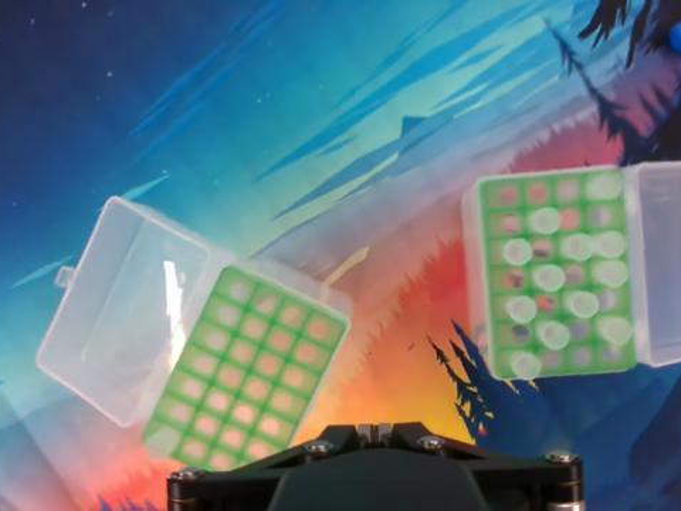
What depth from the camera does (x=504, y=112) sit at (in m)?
0.51

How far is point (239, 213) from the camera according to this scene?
0.53 metres

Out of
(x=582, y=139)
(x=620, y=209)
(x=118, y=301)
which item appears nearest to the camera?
(x=620, y=209)

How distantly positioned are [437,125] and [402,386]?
0.21m

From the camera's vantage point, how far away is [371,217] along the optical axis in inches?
20.56

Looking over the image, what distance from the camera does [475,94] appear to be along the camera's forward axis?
1.675 ft

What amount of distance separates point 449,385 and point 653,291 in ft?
0.57

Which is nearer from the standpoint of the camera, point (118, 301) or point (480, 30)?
point (480, 30)

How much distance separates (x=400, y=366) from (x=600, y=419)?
17.0cm

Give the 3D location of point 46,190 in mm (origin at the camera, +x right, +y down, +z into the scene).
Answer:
(-239, -52, 542)

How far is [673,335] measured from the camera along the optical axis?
45.7 cm

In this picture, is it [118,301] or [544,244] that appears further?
[118,301]

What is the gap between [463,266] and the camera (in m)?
0.52

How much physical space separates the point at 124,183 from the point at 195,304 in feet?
0.58

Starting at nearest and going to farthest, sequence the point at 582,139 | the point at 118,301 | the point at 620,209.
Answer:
the point at 620,209 < the point at 582,139 < the point at 118,301

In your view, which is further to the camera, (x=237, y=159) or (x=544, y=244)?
(x=237, y=159)

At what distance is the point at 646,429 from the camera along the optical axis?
511mm

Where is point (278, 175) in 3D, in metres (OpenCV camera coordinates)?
(-0.050, -0.065, 0.527)

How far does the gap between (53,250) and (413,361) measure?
309 millimetres

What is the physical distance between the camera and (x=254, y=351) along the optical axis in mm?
398

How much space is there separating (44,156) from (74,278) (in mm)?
147

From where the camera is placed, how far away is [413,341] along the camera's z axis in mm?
524

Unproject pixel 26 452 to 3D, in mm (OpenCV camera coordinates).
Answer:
(-261, 164, 551)
